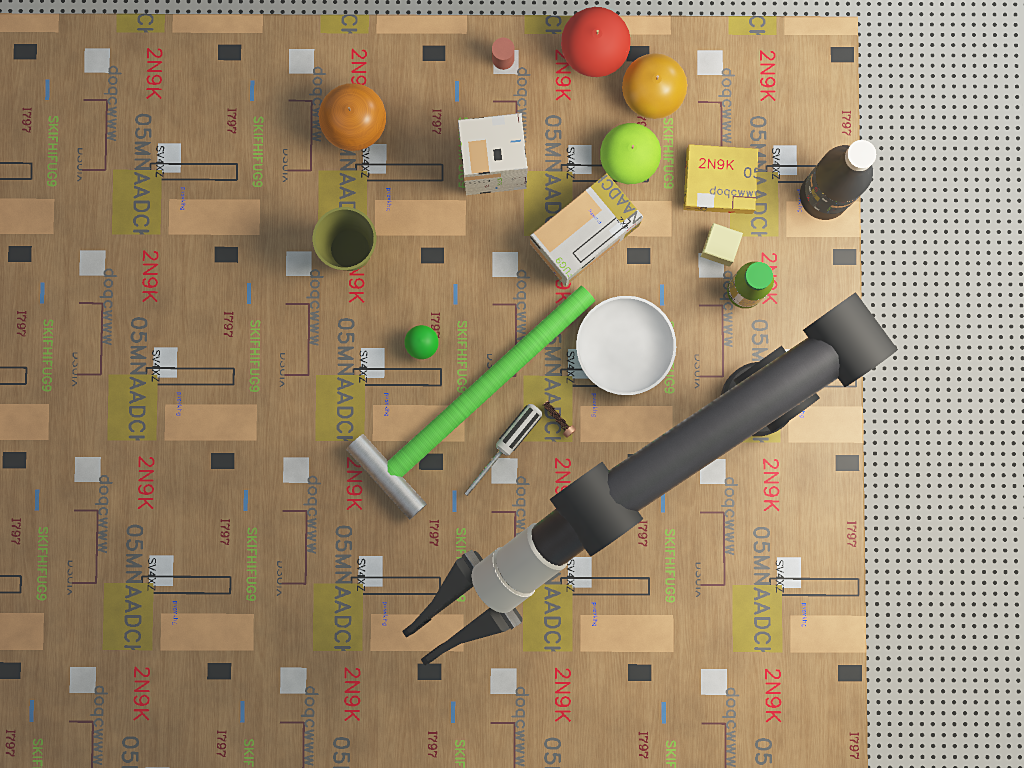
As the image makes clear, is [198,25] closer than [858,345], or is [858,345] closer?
[858,345]

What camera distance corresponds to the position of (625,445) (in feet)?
7.108

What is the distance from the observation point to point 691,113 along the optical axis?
2201mm

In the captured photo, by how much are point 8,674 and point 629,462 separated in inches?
31.75

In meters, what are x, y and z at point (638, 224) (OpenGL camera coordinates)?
(0.148, 0.186, -2.166)

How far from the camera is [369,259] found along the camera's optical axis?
7.168ft

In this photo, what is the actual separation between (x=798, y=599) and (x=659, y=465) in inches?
16.45

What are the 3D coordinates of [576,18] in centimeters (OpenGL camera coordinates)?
(7.5, 42.3, -214.6)

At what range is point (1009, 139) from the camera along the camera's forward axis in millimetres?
2854

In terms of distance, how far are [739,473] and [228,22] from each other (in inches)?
31.82

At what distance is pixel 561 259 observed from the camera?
2.121m

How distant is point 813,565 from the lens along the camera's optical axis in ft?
7.069

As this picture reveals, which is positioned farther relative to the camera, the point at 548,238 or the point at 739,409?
the point at 548,238

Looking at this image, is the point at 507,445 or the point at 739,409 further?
the point at 507,445

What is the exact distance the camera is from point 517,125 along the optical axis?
207.5 centimetres

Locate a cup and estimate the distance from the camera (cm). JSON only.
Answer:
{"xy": [344, 239], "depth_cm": 218.3}

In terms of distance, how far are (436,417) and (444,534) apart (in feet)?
0.449

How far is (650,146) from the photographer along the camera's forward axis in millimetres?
2136

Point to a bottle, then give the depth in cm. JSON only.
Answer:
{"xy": [750, 284], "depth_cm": 205.8}
